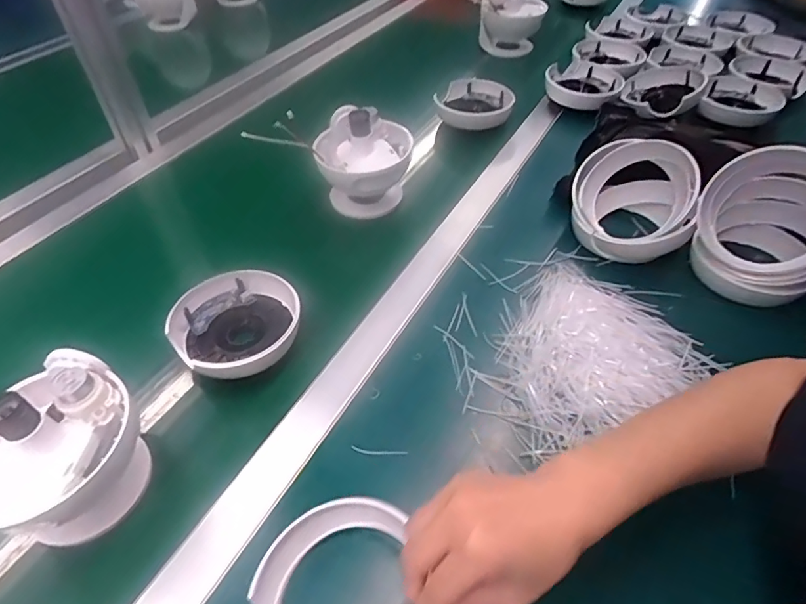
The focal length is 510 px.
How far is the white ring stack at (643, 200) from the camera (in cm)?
56.5
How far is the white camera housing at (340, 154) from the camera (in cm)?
63.7
